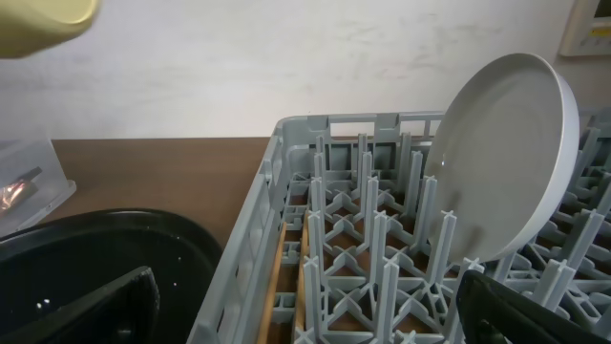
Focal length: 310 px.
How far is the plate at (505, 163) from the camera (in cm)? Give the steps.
Real size ≈ 17.3 cm
Edges: (463, 257), (541, 58)
Apparent size = √((541 - 463)² + (257 - 58)²) = 214 px
Depth = focal length · real size / apparent size = 310 · 17.3 / 214 = 25.1 cm
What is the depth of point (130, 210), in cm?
40.6
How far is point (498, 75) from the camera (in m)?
0.281
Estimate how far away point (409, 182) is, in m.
0.367
